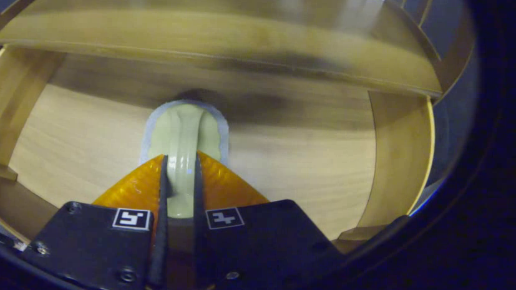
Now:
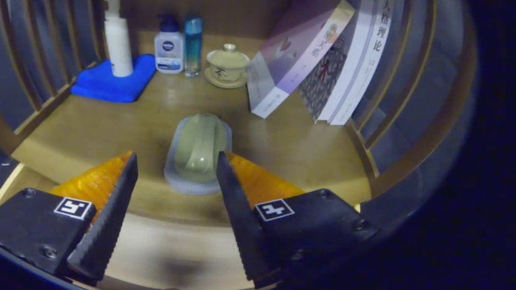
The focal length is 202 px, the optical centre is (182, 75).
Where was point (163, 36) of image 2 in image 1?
out of view
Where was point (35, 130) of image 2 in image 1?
[25, 8]
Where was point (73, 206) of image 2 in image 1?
on the gripper
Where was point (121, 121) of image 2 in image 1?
out of view
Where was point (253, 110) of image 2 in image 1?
out of view
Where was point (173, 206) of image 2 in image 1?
[187, 34]
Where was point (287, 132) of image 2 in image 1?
out of view
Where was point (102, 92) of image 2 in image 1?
out of view
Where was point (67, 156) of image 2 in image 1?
[53, 16]
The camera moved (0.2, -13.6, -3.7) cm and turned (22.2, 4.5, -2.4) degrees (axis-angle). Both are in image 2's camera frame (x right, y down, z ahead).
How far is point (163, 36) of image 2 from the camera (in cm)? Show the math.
Match in image 1: out of view, so can't triangulate
Depth ≈ 37.9 cm
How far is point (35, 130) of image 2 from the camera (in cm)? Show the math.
Match in image 1: (25, 8)
Lens distortion: too large to triangulate
Depth ≈ 25.0 cm
